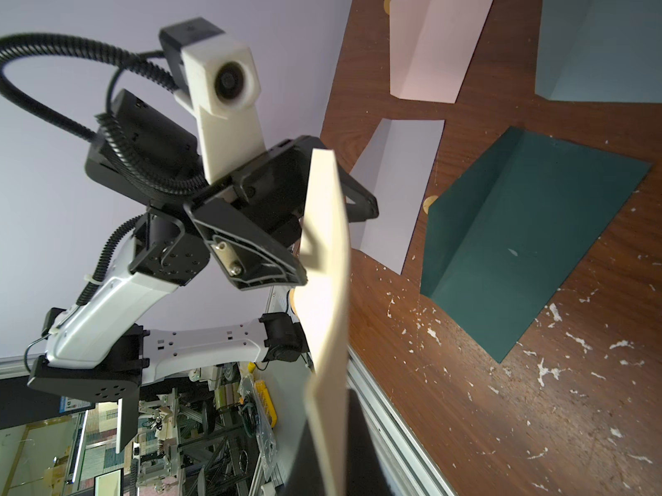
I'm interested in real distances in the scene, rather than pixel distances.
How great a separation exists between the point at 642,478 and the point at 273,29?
0.809m

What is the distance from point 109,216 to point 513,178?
28.89 inches

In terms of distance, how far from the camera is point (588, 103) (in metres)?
0.284

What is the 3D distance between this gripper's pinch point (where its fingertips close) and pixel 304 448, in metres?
0.035

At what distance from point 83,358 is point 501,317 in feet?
1.656

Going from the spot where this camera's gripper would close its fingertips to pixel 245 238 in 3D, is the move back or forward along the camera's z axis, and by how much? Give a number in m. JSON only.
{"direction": "forward", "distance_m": 0.068}

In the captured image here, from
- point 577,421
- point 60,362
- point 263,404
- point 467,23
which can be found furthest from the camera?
point 263,404

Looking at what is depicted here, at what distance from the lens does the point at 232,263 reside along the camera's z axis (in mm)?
186

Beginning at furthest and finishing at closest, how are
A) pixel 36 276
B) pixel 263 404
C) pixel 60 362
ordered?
1. pixel 263 404
2. pixel 36 276
3. pixel 60 362

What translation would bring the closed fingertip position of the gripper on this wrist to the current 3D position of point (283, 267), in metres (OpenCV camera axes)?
(-0.024, -0.040, 0.066)

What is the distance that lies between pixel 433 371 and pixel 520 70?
36.5cm

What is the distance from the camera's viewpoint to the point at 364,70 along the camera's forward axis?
22.85 inches

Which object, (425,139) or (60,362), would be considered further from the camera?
(425,139)

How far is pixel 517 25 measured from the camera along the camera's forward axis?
34.5 centimetres

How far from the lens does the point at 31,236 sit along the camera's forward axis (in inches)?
20.68

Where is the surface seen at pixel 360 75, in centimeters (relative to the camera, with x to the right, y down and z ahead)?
(6.1, -33.8, 58.8)

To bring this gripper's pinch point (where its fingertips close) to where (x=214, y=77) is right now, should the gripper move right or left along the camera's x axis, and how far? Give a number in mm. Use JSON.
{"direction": "left", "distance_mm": 60}

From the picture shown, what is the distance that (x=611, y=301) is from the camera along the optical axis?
25.7 centimetres

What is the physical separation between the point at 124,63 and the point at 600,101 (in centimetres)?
39.5

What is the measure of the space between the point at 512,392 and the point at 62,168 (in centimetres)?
79.8

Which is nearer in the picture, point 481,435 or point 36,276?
point 481,435

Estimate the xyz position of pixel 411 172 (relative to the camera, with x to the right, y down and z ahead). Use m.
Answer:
(0.129, -0.113, 0.452)

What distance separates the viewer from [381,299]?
1.559 feet

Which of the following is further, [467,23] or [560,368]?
[467,23]

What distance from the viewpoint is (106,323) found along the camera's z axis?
30.5cm

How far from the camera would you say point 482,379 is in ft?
1.100

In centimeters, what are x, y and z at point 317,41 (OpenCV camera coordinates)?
(-3.3, -45.3, 65.1)
